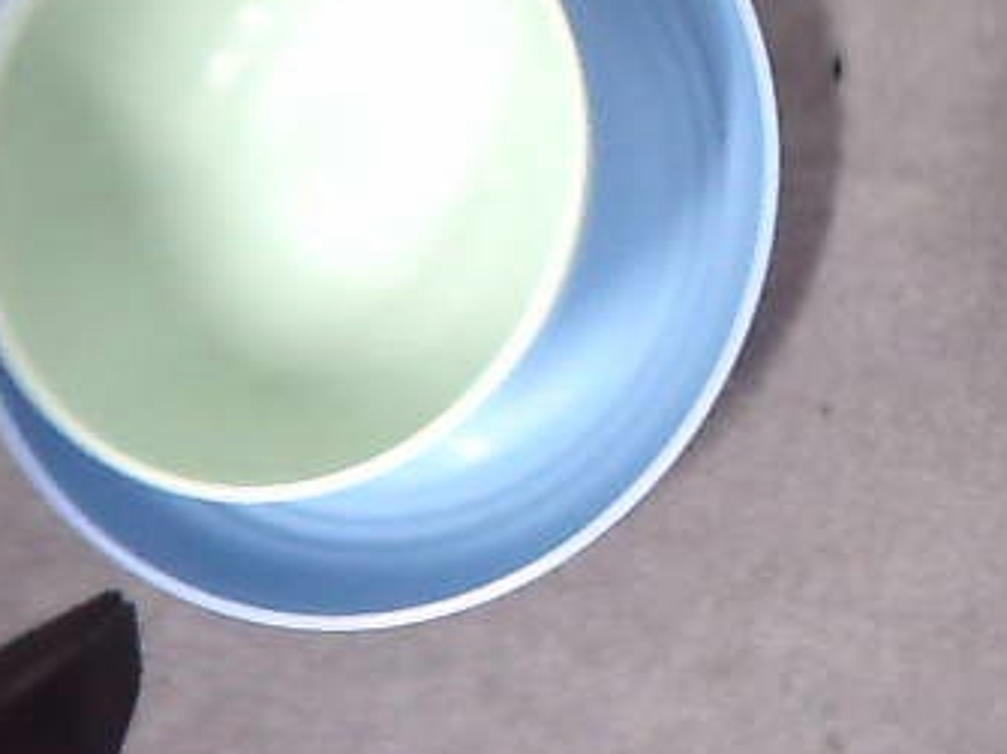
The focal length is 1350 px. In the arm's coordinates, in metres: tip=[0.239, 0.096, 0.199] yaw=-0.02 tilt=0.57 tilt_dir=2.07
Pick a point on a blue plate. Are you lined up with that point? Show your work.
Blue plate: pixel (620, 380)
Where the gripper would land: (886, 543)
Offset right in the image ≈ -0.057 m
Offset up in the image ≈ 0.035 m
Image right, in the arm's axes = (cos(yaw), sin(yaw)) = (cos(-0.02), sin(-0.02)) = (1.000, -0.020)
Image up, in the arm's axes = (-sin(yaw), cos(yaw)) = (0.020, 1.000)
Move = offset right × image right + offset up × image up = -0.057 × (1.000, -0.020) + 0.035 × (0.020, 1.000) = (-0.056, 0.036) m
Target = tip + move = (0.239, 0.096) + (-0.056, 0.036) = (0.183, 0.132) m
Length of the move = √((-0.056)² + 0.036²) = 0.067 m
Lined up (within 0.02 m)? 0.067 ≥ 0.02, so no
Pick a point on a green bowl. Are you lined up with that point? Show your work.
Green bowl: pixel (272, 160)
Where the gripper would land: (886, 543)
Offset right in the image ≈ -0.144 m
Offset up in the image ≈ 0.089 m
Image right, in the arm's axes = (cos(yaw), sin(yaw)) = (cos(-0.02), sin(-0.02)) = (1.000, -0.020)
Image up, in the arm's axes = (-sin(yaw), cos(yaw)) = (0.020, 1.000)
Move = offset right × image right + offset up × image up = -0.144 × (1.000, -0.020) + 0.089 × (0.020, 1.000) = (-0.142, 0.092) m
Target = tip + move = (0.239, 0.096) + (-0.142, 0.092) = (0.097, 0.188) m
Length of the move = √((-0.142)² + 0.092²) = 0.169 m
Lined up (within 0.02 m)? 0.169 ≥ 0.02, so no
